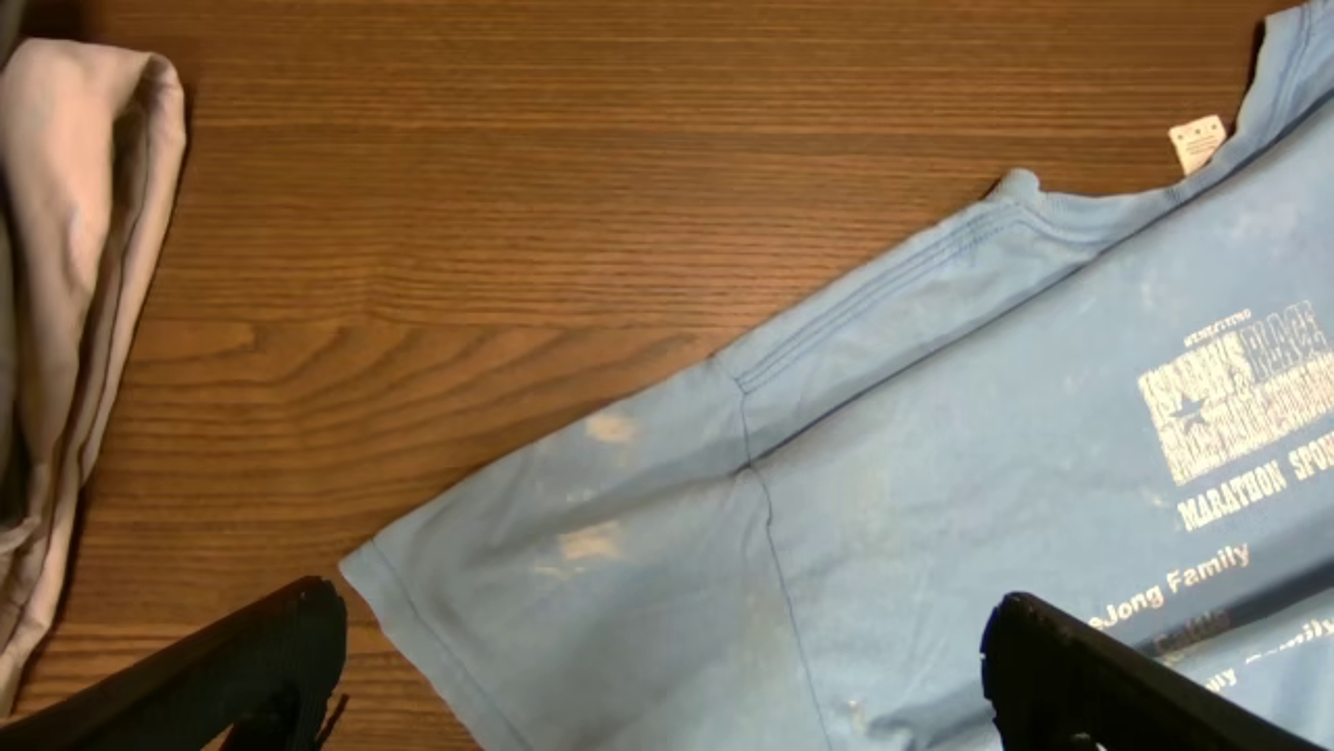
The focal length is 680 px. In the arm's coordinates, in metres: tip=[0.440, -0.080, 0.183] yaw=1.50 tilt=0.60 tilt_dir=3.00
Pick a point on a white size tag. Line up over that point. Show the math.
White size tag: pixel (1197, 136)
Spot straight below the gripper: (643, 522)
Gap right in the picture ≈ 0.253 m
Gap up in the picture ≈ 0.176 m
Picture right, in the arm's axes = (cos(yaw), sin(yaw)) = (cos(1.50), sin(1.50)) = (0.071, 0.997)
Picture up, in the arm's axes = (-sin(yaw), cos(yaw)) = (-0.997, 0.071)
Move = gap right × picture right + gap up × picture up = 0.253 × (0.071, 0.997) + 0.176 × (-0.997, 0.071) = (-0.158, 0.265) m
New position = tip + move = (0.440, -0.080) + (-0.158, 0.265) = (0.282, 0.185) m
Distance to move = √((-0.158)² + 0.265²) = 0.309 m
Lined up to begin with (within 0.02 m)? 0.309 ≥ 0.02, so no
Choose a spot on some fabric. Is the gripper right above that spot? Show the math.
Fabric: pixel (1026, 418)
Spot straight below the gripper: (643, 522)
Gap right in the picture ≈ 0.164 m
Gap up in the picture ≈ 0.045 m
Picture right, in the arm's axes = (cos(yaw), sin(yaw)) = (cos(1.50), sin(1.50)) = (0.071, 0.997)
Picture up, in the arm's axes = (-sin(yaw), cos(yaw)) = (-0.997, 0.071)
Move = gap right × picture right + gap up × picture up = 0.164 × (0.071, 0.997) + 0.045 × (-0.997, 0.071) = (-0.033, 0.167) m
New position = tip + move = (0.440, -0.080) + (-0.033, 0.167) = (0.407, 0.087) m
Distance to move = √((-0.033)² + 0.167²) = 0.170 m
Lined up (within 0.02 m)? 0.170 ≥ 0.02, so no
